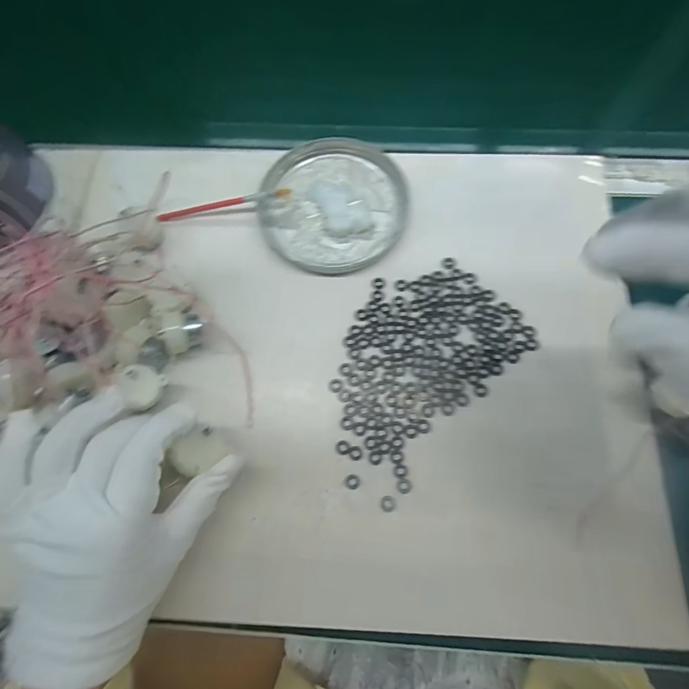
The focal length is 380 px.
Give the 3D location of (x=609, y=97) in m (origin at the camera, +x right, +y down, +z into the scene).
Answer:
(0.531, -0.494, 0.766)

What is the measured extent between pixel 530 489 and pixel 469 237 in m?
0.205

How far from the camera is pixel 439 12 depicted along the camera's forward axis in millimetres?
829

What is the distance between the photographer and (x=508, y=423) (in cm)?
28.7

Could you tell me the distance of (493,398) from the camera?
0.291 meters

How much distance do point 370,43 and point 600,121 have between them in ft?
1.721

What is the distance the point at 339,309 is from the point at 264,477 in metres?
0.142

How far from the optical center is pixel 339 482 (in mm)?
276

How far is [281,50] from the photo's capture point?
2.732ft

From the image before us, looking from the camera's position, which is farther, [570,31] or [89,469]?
[570,31]

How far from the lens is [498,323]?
0.308m

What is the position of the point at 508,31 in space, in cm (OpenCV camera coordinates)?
(34.8, -66.5, 81.4)

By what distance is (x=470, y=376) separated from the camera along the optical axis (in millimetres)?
296

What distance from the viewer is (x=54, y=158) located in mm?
368

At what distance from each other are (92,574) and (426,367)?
24.3 cm

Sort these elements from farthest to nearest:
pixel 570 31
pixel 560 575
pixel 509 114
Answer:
pixel 509 114 > pixel 570 31 > pixel 560 575

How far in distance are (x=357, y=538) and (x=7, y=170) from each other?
396 mm

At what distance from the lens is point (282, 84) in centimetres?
86.5

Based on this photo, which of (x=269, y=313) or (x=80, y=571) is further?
(x=269, y=313)

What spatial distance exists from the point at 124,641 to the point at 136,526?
0.069 meters

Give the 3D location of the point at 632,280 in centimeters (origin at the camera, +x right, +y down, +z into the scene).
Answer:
(10.4, -2.3, 13.9)

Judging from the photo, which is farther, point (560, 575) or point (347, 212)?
point (347, 212)

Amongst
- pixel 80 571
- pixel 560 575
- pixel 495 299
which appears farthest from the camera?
pixel 495 299
